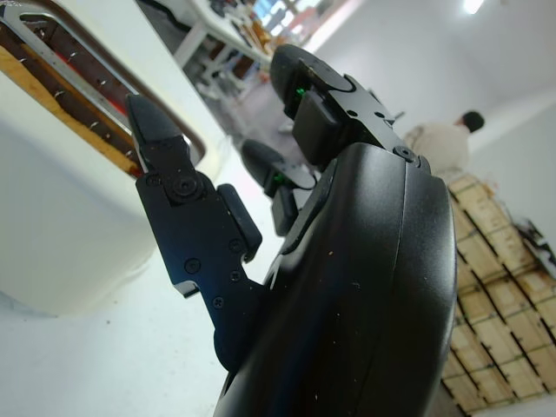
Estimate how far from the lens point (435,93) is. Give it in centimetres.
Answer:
roughly 269.9 cm
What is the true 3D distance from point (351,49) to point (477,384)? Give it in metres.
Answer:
roughly 3.690 m
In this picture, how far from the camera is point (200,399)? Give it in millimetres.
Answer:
roughly 267 mm
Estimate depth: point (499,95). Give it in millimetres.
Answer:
roughly 2458 mm
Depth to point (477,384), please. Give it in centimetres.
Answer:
roughly 247.2 cm
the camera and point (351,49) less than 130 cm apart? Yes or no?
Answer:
no
